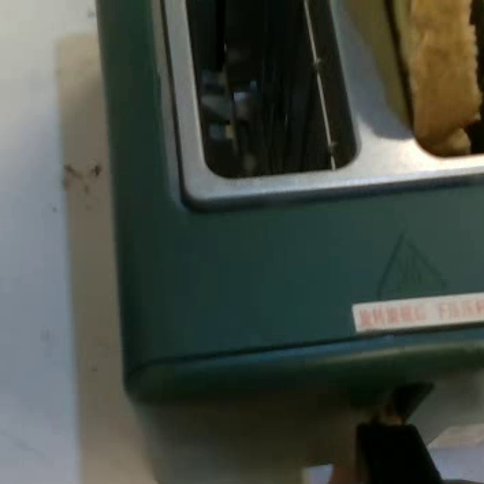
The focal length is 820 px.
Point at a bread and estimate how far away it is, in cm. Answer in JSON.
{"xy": [443, 69], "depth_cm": 18.1}
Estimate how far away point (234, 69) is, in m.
0.321
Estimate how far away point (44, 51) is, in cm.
39.7
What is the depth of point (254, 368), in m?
0.171
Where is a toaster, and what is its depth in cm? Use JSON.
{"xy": [350, 274], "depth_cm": 17.6}
